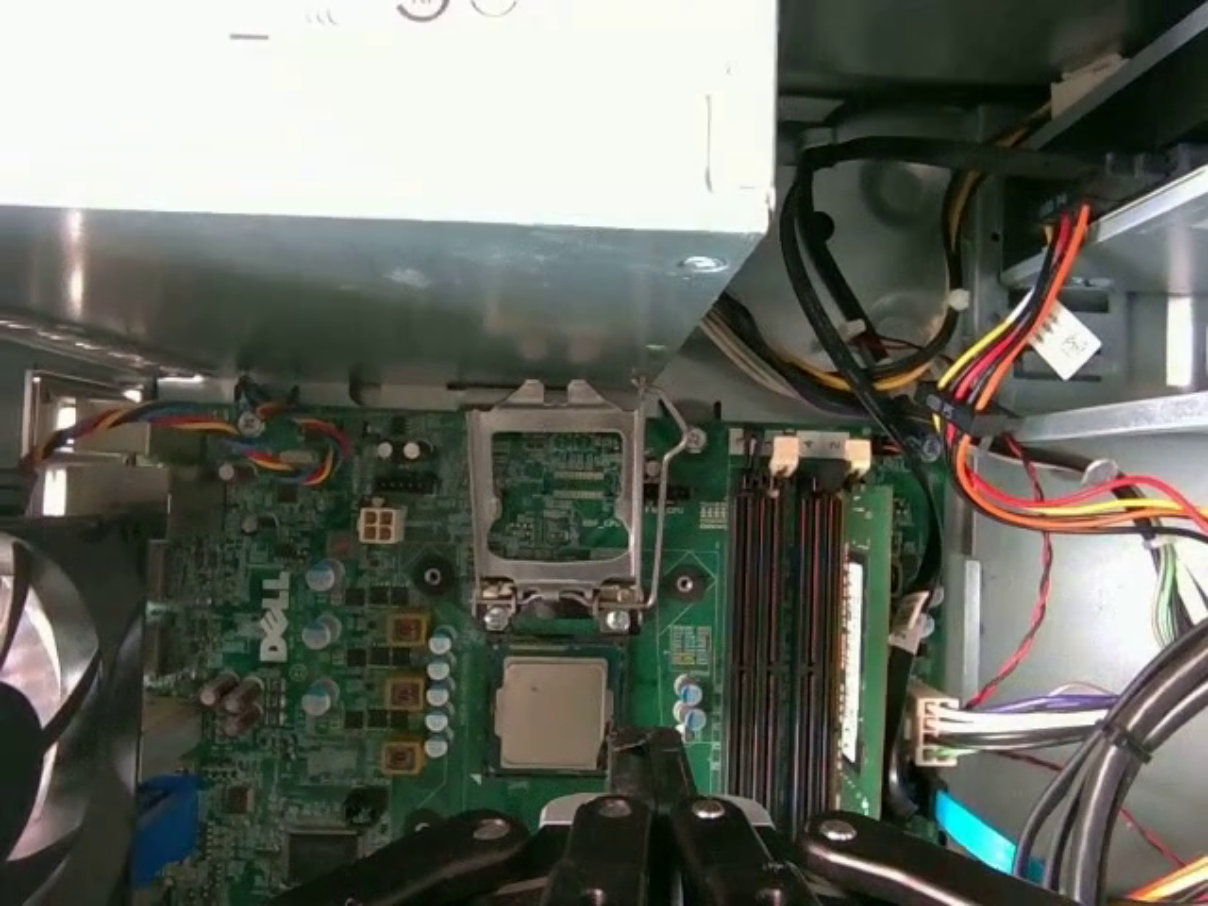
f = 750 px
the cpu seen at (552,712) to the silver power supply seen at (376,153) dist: 0.172 m
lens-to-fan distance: 0.163 m
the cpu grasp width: 0.034 m
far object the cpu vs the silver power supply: the cpu
